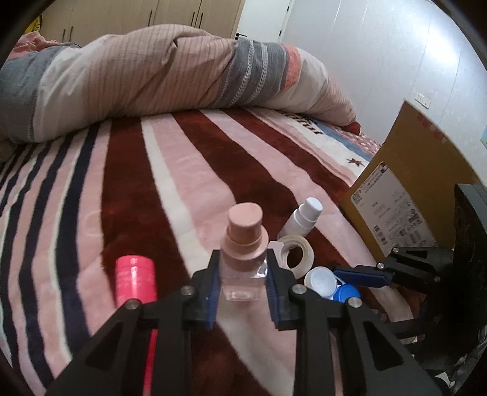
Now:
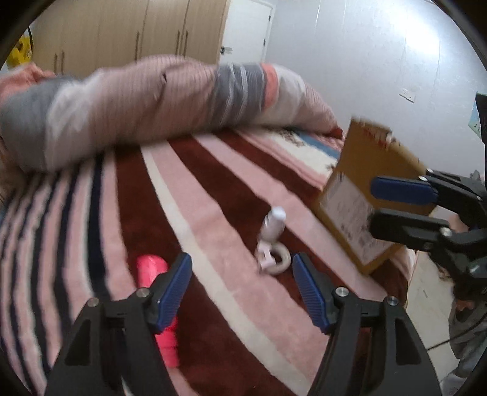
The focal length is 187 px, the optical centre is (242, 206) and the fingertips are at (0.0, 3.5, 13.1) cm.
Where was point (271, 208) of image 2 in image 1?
[296, 198]
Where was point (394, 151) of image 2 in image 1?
[451, 144]
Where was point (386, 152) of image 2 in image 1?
[442, 144]
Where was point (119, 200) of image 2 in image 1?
[106, 176]
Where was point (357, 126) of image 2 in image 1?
[411, 108]
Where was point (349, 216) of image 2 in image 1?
[387, 217]
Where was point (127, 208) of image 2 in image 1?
[113, 185]
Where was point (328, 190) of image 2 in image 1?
[364, 182]
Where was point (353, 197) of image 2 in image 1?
[395, 194]
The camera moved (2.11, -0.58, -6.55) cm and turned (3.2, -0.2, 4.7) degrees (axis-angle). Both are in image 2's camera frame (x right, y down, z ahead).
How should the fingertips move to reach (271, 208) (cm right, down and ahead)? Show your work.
Same point in image 1: (296, 198)
Lens distortion: small
Corrected for the turn = (296, 198) rotated by (-3.2, 0.2, -4.7) degrees = (296, 204)
Shift in x = 296 - 271 = 25 px
Pixels from centre = 296 - 242 = 54 px
Depth = (focal length · move right - pixels from centre · move ahead) / shift = (187 · 2.11 - 54 · (-6.55)) / 25 = (394.57 - (-353.7)) / 25 = 748.27 / 25 = 29.9 cm
Right of the camera = (x - centre x) · depth / focal length = (271 - 242) · 29.9 / 187 = 4.6 cm
Down from the camera = (y - centre y) · depth / focal length = (208 - 206) · 29.9 / 187 = 0.3 cm
Offset = (right, down, depth) - fingertips = (4.6, 0.3, 29.9) - (0.0, 3.5, 13.1) = (4.6, -3.2, 16.8) cm
Between the fingers? no
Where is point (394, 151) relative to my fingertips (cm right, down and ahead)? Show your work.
Same point in image 1: (451, 144)
Lens distortion: too large to triangulate
Depth ≈ 15.2 cm
Right of the camera ≈ 17.1 cm
Down from the camera ≈ -6.1 cm
Offset = (right, down, depth) - fingertips = (17.1, -6.1, 15.2) - (0.0, 3.5, 13.1) = (17.1, -9.6, 2.1) cm
Between the fingers? no
